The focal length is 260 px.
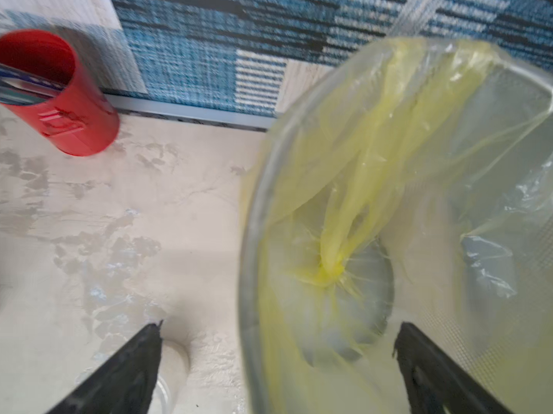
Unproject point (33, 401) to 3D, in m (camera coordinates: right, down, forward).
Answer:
(-0.273, 0.204, 0.304)

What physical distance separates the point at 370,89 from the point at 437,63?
4.7 cm

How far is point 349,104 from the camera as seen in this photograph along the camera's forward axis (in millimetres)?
150

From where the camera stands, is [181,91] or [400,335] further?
[181,91]

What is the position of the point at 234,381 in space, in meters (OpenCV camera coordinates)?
(-0.054, 0.208, 0.342)

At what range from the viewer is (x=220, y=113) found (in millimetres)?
437

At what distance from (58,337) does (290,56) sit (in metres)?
0.440

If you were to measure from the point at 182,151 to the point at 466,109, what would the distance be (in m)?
0.357

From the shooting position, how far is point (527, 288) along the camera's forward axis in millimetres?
215

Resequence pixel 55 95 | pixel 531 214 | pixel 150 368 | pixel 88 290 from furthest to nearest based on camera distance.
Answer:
pixel 88 290
pixel 55 95
pixel 531 214
pixel 150 368

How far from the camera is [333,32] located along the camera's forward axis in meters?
0.310

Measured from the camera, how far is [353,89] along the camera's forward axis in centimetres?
14.2

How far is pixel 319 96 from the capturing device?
0.123m

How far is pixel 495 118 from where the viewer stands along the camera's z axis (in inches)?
7.09

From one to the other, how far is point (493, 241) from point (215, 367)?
0.337 meters

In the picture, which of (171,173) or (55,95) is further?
(171,173)

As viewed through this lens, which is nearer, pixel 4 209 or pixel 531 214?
pixel 531 214

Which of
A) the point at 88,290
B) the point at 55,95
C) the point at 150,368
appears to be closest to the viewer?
the point at 150,368

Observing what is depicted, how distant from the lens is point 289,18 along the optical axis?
297mm

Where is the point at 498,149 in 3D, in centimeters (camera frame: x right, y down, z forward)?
(17.0, -4.2, 19.5)

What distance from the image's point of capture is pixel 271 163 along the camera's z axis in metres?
0.112

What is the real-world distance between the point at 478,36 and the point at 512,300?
28.6cm

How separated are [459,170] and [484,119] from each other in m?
0.056
